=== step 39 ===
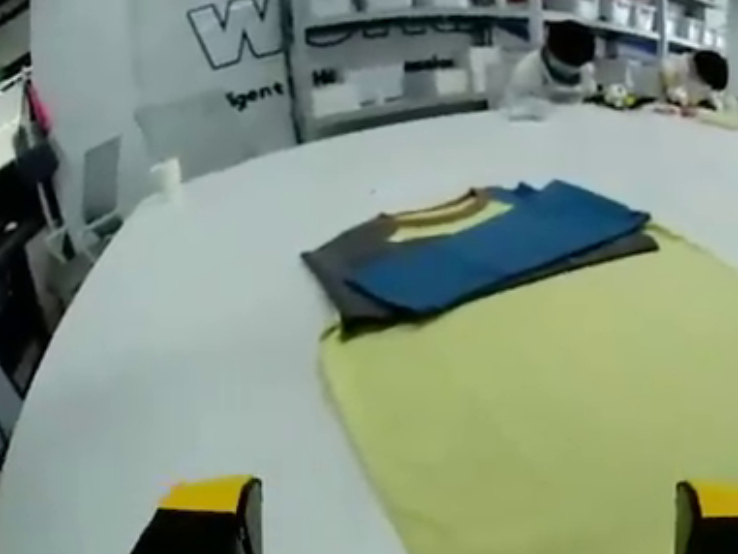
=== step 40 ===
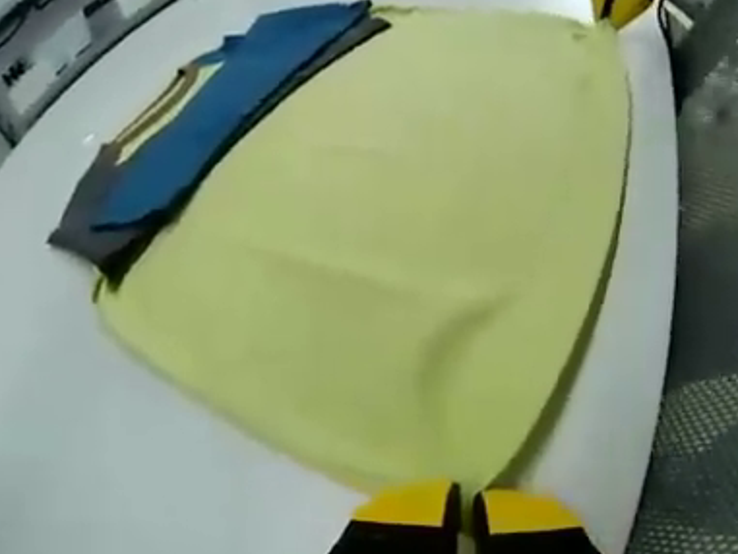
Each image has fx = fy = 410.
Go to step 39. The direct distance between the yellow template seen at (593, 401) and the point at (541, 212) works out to 277 mm.
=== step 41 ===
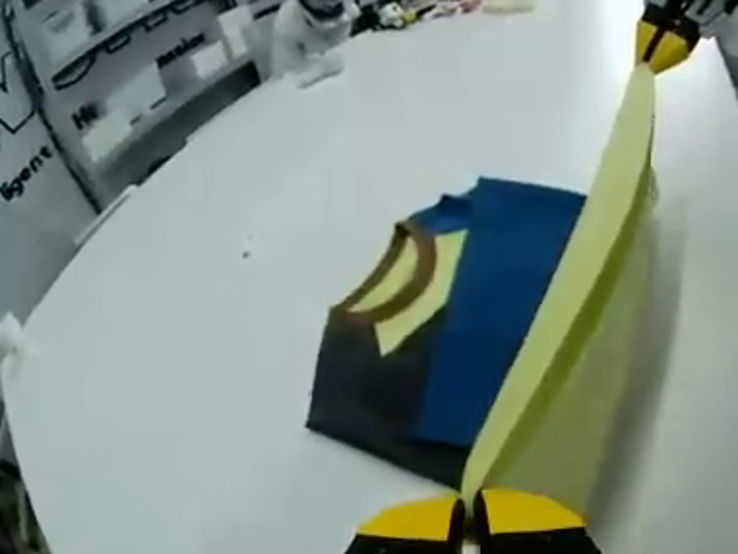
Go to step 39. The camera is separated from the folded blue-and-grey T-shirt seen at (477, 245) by 370 mm.
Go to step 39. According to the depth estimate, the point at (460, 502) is 164 mm from the camera.
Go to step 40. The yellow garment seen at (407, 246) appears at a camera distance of 173 mm.
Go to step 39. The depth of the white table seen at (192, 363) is 302 mm.
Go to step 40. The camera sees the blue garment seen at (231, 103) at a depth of 291 mm.
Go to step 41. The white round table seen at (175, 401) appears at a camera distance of 388 mm.
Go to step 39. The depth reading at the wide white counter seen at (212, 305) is 377 mm.
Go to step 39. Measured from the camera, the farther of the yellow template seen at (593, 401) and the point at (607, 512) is the yellow template seen at (593, 401).
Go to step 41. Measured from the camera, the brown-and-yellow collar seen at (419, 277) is 390 mm away.
